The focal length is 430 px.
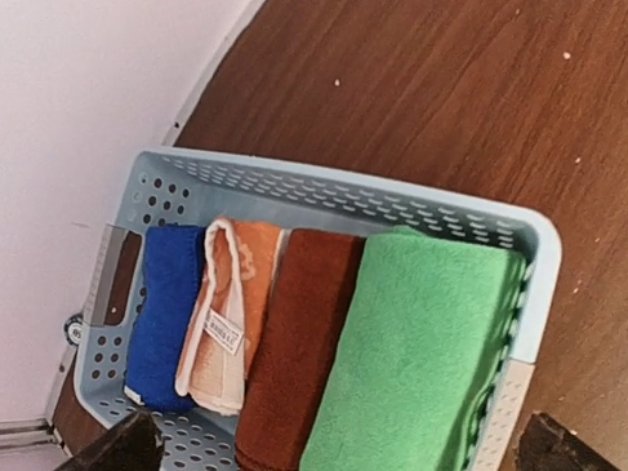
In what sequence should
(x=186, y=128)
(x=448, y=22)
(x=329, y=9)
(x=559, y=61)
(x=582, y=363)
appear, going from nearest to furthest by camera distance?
(x=582, y=363)
(x=559, y=61)
(x=448, y=22)
(x=329, y=9)
(x=186, y=128)

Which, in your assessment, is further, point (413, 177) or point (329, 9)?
point (329, 9)

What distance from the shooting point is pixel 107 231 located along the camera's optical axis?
0.311 m

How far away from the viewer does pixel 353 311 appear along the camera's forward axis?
22.2cm

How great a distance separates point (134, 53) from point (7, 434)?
49.7 centimetres

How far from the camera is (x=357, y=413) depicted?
201 mm

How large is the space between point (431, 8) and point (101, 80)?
0.971 ft

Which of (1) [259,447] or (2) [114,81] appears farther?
(2) [114,81]

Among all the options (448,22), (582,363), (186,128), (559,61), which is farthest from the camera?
(186,128)

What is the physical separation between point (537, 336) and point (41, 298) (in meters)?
0.465

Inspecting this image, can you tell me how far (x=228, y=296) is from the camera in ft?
0.879

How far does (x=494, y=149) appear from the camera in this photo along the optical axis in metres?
0.268

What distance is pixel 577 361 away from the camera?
0.730 ft

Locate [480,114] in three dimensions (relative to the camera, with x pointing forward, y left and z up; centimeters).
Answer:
(27.6, -11.5, 8.3)

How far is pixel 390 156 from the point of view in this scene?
0.302 m

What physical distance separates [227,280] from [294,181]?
7.6 centimetres

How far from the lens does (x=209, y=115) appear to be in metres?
0.393

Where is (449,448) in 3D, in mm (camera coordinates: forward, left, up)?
(185, -64, -103)

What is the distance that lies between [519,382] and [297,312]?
0.130 meters

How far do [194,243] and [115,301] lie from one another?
0.092 m

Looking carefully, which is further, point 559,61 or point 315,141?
point 315,141

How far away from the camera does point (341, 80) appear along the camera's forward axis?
332mm

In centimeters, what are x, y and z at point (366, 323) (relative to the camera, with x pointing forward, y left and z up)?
(21.1, -2.6, -4.3)
